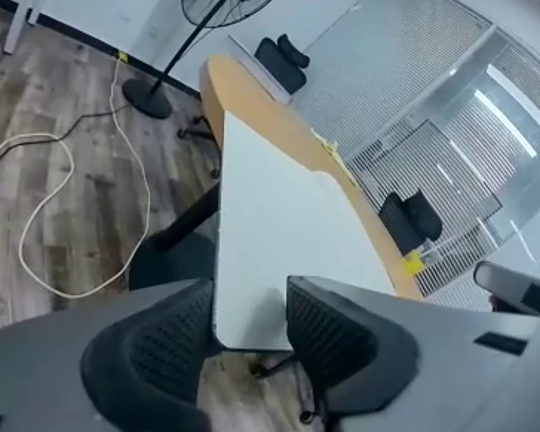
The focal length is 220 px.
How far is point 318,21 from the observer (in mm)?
1563

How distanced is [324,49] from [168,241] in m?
1.985

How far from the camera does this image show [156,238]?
0.865 m

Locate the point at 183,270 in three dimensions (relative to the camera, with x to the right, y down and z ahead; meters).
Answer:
(-0.355, 0.238, 0.901)

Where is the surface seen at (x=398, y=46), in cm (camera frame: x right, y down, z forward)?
(104.8, -125.4, 131.2)

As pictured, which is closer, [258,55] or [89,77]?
[89,77]

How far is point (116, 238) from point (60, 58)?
120.5 cm

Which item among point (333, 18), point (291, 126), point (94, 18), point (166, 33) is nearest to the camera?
point (291, 126)

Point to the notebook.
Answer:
(270,227)

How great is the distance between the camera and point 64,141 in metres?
0.694

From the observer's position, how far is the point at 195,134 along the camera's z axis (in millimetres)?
1462

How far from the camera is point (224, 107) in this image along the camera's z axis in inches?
8.66

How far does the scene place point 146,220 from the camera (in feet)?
2.931

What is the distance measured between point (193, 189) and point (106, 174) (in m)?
0.500

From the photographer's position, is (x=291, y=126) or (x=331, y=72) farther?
(x=331, y=72)

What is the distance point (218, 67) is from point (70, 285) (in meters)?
0.752

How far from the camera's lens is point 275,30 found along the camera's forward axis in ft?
5.035

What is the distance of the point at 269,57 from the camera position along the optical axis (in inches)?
57.52
